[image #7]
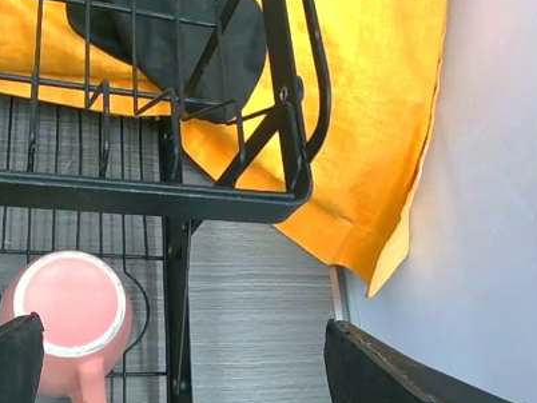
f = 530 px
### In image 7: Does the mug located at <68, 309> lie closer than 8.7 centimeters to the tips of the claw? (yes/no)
No

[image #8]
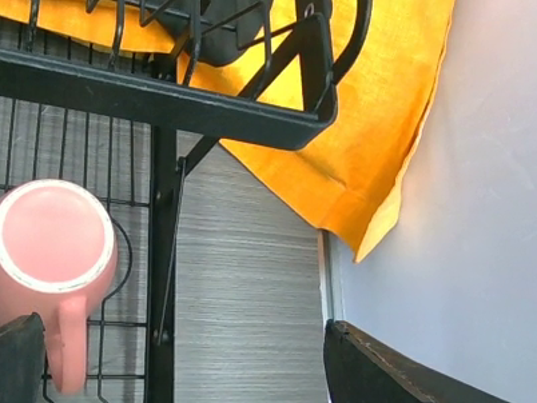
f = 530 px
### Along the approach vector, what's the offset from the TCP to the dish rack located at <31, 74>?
4.1 centimeters

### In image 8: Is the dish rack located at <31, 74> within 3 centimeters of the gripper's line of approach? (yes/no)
No

